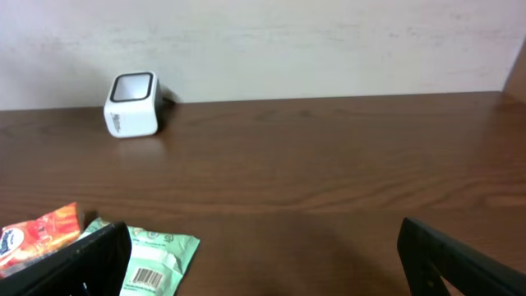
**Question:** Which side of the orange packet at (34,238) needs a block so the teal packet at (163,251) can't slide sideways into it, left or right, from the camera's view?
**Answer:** Right.

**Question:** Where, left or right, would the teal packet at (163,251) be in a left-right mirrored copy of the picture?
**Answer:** Right.

